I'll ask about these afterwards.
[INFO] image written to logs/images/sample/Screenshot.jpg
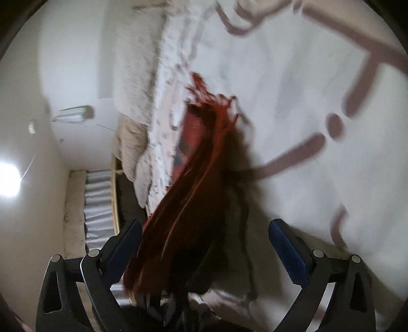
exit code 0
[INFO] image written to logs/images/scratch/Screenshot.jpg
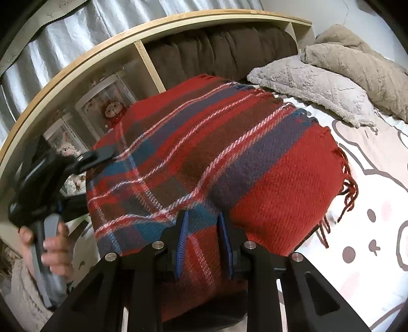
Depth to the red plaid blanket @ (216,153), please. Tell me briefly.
About 118 millimeters from the camera.
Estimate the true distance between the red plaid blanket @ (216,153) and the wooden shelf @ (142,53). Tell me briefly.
Roughly 299 millimeters.
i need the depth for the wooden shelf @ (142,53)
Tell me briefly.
Approximately 237 millimeters.
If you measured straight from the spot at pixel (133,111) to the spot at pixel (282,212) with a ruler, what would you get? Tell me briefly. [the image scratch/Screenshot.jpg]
roughly 218 millimeters
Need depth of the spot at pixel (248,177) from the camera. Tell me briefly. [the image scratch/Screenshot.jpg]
I'd estimate 103 millimeters.
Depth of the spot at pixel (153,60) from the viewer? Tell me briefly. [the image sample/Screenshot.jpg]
561 millimeters.
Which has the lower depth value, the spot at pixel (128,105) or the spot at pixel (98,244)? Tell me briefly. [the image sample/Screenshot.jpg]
It looks like the spot at pixel (128,105) is nearer.
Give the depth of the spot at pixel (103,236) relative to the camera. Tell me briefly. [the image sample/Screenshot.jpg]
The depth is 1184 millimeters.
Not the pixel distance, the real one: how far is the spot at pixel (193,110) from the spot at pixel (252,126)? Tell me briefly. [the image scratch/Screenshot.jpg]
Just about 69 millimeters.
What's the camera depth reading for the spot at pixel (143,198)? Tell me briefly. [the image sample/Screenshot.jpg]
The spot at pixel (143,198) sits about 1177 millimeters away.
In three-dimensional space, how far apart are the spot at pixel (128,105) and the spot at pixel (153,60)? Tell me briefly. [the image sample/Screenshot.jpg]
About 359 millimeters.
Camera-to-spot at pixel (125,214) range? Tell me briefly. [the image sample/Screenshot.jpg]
1140 millimeters, roughly.
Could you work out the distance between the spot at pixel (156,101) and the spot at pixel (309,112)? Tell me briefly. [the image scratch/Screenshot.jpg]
369 millimeters
